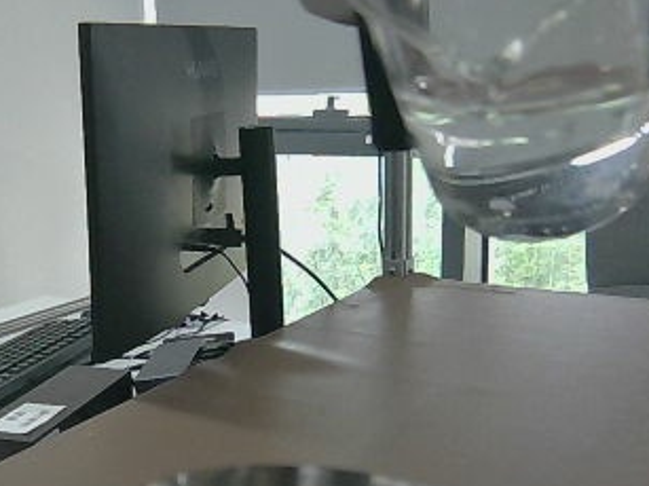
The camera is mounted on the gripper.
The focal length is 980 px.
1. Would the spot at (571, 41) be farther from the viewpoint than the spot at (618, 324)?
No.
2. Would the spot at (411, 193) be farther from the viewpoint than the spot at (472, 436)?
Yes.
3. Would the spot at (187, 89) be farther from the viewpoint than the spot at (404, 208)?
No.
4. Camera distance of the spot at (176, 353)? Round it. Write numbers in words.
One hundred twenty-one centimetres.
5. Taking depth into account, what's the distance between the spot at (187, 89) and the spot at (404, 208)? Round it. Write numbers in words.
Forty centimetres.
